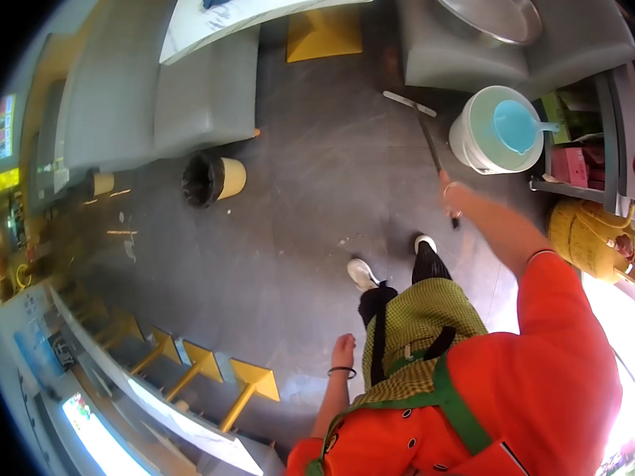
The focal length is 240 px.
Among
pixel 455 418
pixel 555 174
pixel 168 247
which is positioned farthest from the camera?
pixel 168 247

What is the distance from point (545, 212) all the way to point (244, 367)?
2.13 m

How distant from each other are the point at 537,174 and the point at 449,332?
0.94 m

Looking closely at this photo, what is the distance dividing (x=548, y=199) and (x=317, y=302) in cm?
135.0

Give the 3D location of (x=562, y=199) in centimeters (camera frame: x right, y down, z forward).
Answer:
(109.2, -19.5, 66.3)

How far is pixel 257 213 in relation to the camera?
129.6 centimetres

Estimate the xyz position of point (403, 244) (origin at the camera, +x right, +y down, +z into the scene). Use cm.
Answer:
(39.8, 2.9, 108.7)

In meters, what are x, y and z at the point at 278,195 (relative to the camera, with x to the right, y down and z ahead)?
(-0.200, -0.218, 1.226)

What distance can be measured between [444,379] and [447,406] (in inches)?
1.52

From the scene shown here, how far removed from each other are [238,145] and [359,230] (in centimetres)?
77.9

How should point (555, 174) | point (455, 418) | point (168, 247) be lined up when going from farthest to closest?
1. point (168, 247)
2. point (555, 174)
3. point (455, 418)

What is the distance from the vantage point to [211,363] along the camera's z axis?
1658 mm

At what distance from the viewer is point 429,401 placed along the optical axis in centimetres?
18.1

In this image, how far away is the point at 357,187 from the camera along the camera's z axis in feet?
3.56

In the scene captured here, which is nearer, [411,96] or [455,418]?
[455,418]

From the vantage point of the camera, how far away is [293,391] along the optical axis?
154.3 centimetres

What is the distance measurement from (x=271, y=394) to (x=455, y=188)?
1.87 meters

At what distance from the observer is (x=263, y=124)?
44.55 inches

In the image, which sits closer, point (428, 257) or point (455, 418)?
point (455, 418)

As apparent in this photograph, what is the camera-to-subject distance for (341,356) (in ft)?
1.73

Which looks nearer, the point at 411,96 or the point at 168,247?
the point at 411,96

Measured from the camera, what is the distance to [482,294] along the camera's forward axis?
39.49 inches

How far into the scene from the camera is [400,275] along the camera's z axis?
1120 millimetres
